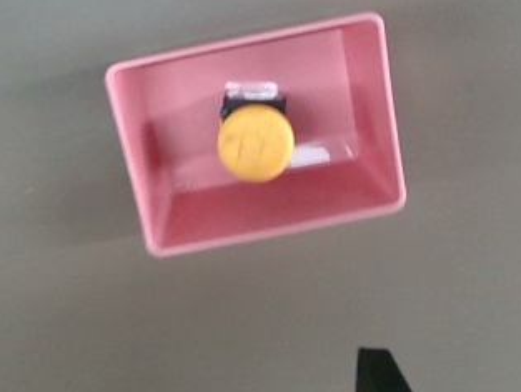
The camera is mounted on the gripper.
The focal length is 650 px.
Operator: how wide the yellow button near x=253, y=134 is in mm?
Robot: 38 mm
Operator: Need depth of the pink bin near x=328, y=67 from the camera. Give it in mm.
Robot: 401 mm
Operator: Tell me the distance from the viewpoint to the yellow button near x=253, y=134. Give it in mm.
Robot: 326 mm
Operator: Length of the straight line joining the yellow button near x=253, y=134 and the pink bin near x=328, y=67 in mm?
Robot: 100 mm
